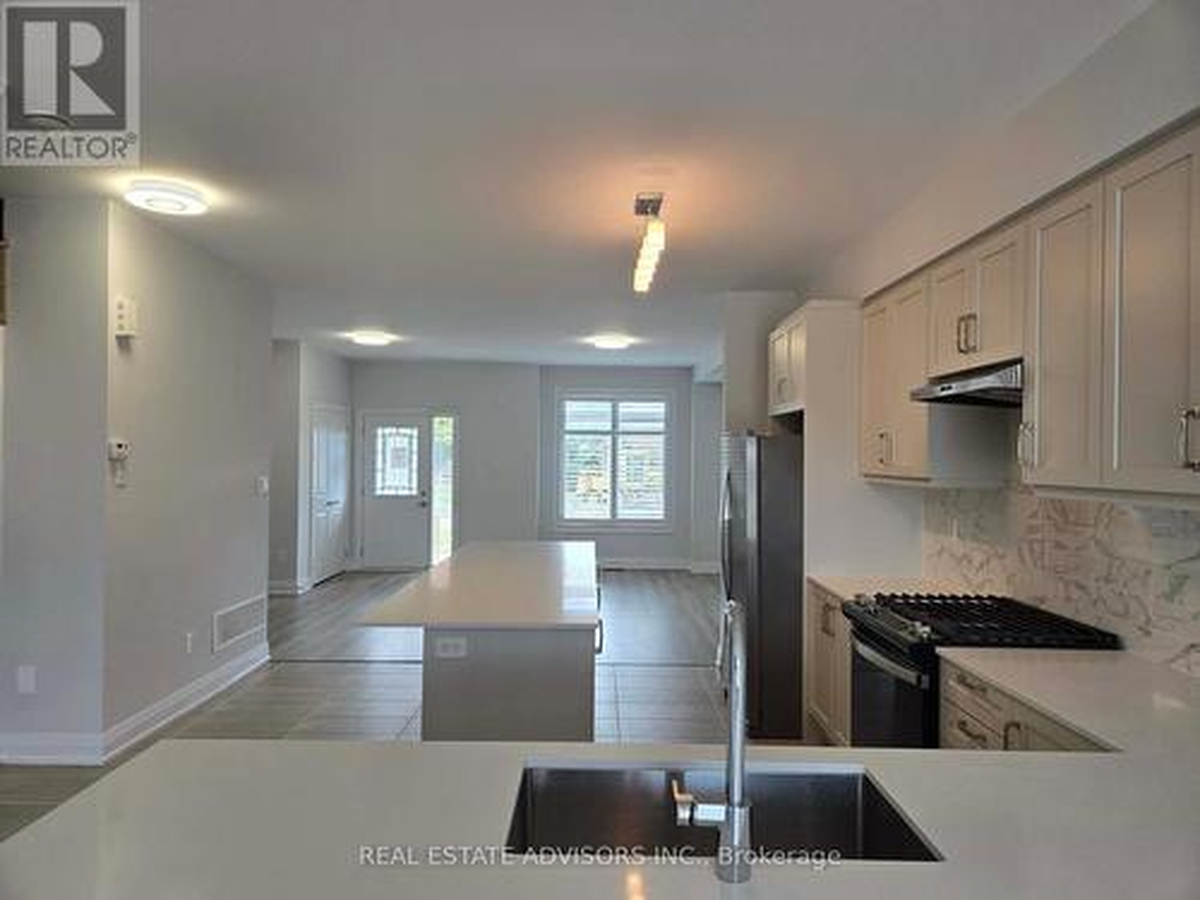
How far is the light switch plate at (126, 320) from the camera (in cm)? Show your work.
Edges: (125, 296), (124, 340)
Actual size ≈ 20.6 cm
Apparent size = √((125 - 124)² + (340 - 296)²) = 44 px
Focal length ≈ 770 px
Distance = focal length · actual size / apparent size = 770 · 20.6 / 44 = 360.5 cm
